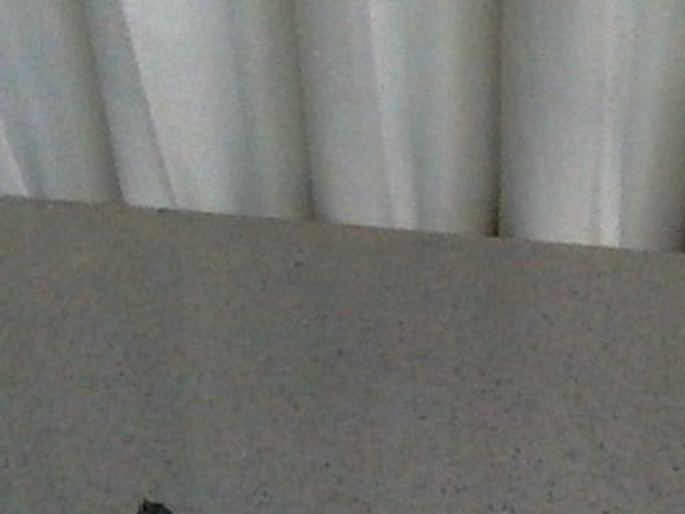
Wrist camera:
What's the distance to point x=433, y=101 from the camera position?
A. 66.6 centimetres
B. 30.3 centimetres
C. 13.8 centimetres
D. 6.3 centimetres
A
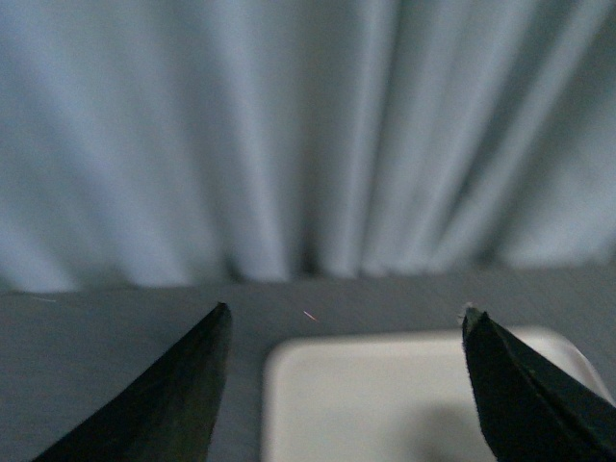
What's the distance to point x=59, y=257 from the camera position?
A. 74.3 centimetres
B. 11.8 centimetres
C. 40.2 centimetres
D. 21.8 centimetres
C
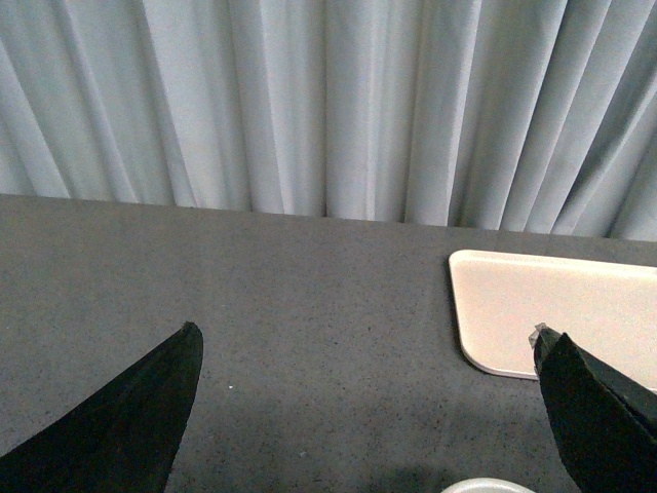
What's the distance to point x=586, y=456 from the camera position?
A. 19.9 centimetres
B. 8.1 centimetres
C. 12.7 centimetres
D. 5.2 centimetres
B
